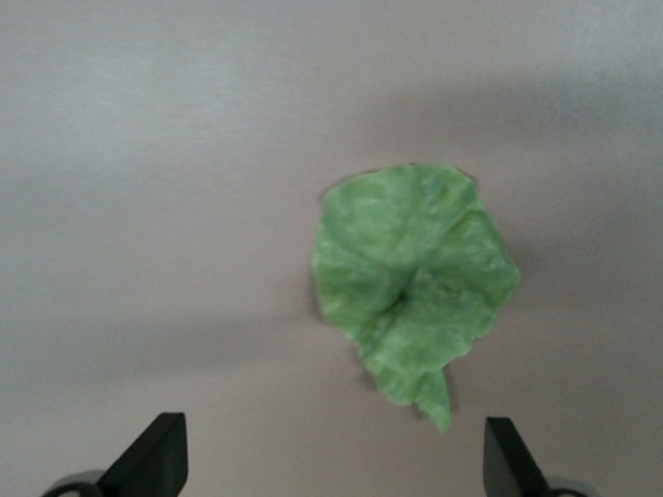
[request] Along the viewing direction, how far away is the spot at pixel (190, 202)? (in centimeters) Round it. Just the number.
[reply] 27
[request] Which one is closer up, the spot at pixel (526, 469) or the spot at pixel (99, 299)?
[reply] spot at pixel (526, 469)
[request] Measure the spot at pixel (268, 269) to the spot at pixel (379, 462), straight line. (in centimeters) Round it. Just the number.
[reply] 14
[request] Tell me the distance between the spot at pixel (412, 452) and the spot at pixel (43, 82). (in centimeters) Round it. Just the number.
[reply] 29
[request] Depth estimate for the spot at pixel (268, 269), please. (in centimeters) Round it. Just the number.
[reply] 28
